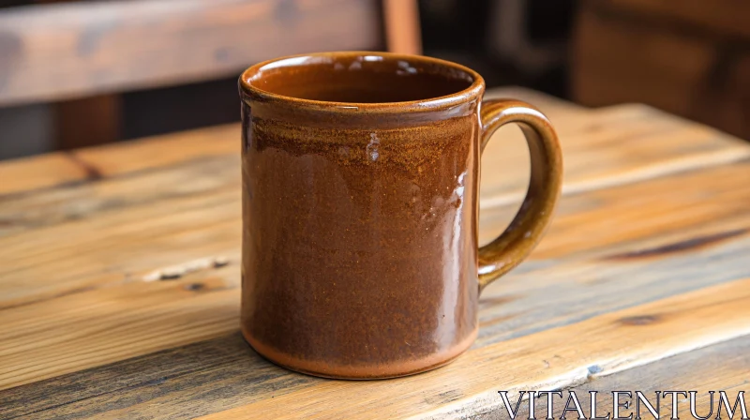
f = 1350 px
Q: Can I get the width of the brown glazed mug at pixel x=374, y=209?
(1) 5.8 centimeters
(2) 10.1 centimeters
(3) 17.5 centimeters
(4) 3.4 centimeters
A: 2
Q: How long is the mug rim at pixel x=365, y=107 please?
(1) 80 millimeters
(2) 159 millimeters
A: 1
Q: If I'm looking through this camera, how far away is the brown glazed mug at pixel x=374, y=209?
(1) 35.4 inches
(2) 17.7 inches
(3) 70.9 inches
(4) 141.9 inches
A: 2
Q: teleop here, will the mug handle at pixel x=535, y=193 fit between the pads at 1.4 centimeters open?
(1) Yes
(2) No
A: 2
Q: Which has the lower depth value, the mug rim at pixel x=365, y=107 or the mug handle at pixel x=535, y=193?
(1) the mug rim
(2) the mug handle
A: 1
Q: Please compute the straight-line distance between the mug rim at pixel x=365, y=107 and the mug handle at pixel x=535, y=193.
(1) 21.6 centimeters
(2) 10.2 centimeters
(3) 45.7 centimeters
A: 2
